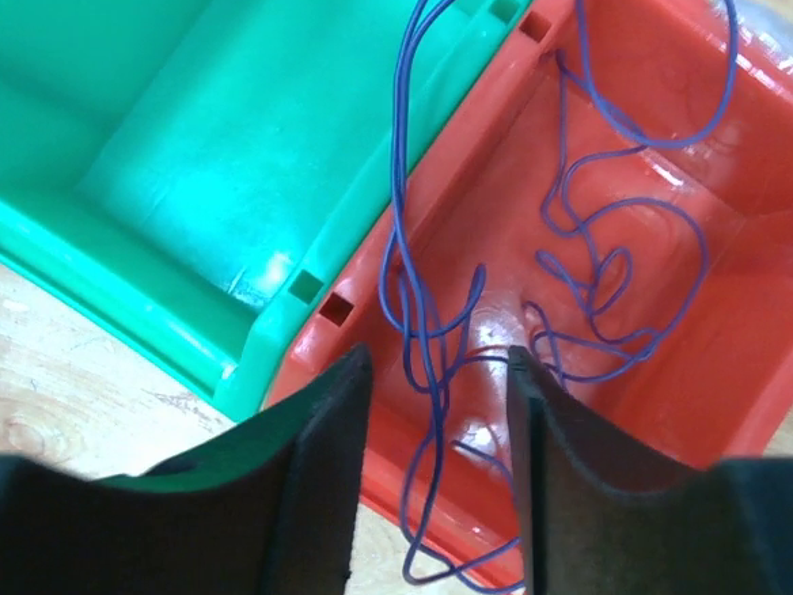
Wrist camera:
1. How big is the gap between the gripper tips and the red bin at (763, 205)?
13.8 cm
